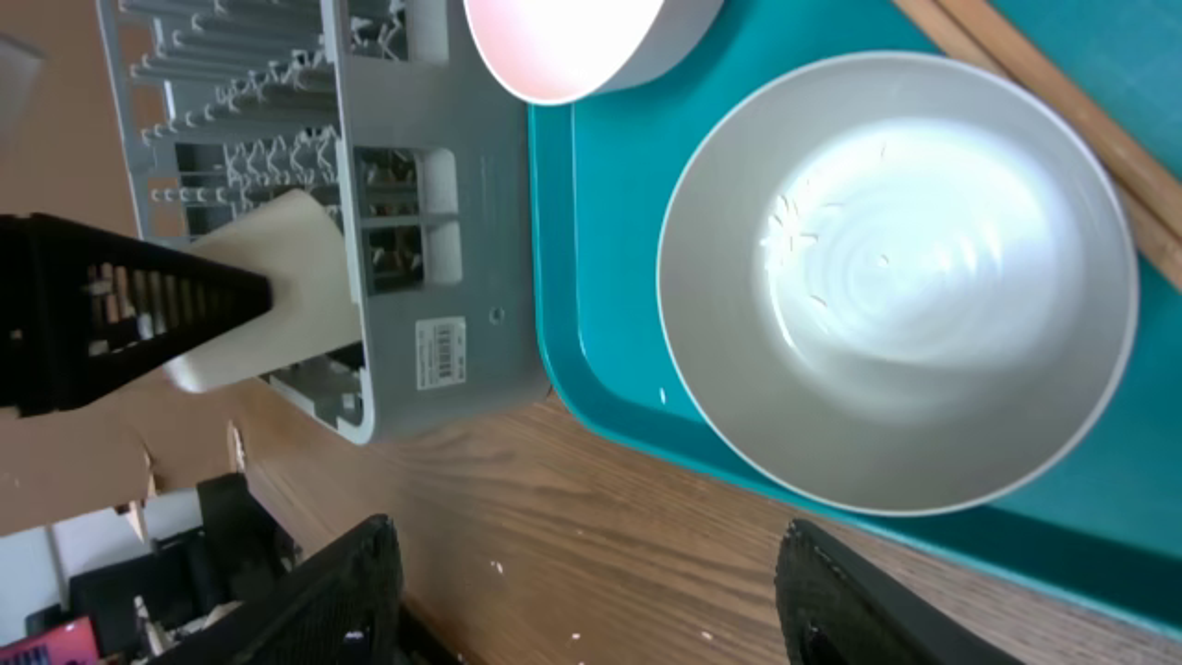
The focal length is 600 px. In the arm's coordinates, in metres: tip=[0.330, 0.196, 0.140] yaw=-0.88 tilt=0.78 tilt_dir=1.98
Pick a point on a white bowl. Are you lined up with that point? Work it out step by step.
White bowl: pixel (896, 266)
Spot straight below the gripper: (888, 366)
Error right in the image ≈ -0.001 m
Error up in the image ≈ 0.033 m
Image right, in the arm's axes = (cos(yaw), sin(yaw)) = (cos(-0.88), sin(-0.88)) = (0.637, -0.771)
Image up, in the arm's axes = (-sin(yaw), cos(yaw)) = (0.771, 0.637)
Move = error right · image right + error up · image up = -0.001 · (0.637, -0.771) + 0.033 · (0.771, 0.637) = (0.025, 0.022) m
New position = tip + move = (0.330, 0.196) + (0.025, 0.022) = (0.355, 0.218) m
Distance to move = √(0.025² + 0.022²) = 0.033 m
Lined up (within 0.02 m)? 0.033 ≥ 0.02, so no
